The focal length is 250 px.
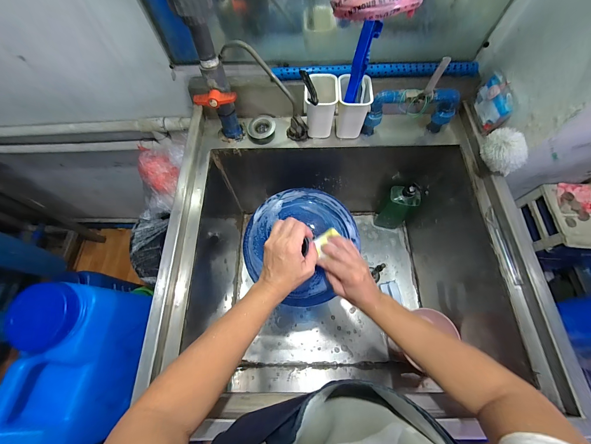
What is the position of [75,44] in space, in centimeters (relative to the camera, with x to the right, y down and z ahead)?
(-50.7, -40.8, 58.3)

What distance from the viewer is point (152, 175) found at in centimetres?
81.9

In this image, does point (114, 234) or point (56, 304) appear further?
point (114, 234)

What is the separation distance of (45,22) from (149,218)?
21.94 inches

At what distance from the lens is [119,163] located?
0.972m

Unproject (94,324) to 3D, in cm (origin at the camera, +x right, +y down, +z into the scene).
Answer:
(-41.5, 21.3, 52.5)

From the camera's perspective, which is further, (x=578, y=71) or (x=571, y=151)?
(x=571, y=151)

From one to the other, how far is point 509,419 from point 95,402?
2.336ft

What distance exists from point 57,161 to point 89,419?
90.5 centimetres

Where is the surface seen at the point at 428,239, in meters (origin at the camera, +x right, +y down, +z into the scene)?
(0.461, 0.059, 0.876)

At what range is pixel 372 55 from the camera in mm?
578

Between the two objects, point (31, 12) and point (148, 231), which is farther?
point (148, 231)

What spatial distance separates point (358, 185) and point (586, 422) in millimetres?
729

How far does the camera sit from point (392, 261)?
0.884 metres

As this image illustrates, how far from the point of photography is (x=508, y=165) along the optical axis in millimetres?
507

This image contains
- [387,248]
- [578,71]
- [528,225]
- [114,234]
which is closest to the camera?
[578,71]

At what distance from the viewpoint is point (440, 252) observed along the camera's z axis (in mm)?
855

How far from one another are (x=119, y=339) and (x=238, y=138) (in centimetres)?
53.6

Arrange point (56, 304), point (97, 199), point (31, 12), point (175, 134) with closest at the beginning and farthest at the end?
point (56, 304) < point (31, 12) < point (175, 134) < point (97, 199)

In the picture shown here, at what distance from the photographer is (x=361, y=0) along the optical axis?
0.608 ft

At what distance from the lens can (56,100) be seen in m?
0.698

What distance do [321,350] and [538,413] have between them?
571 mm

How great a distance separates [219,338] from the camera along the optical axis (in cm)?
33.3
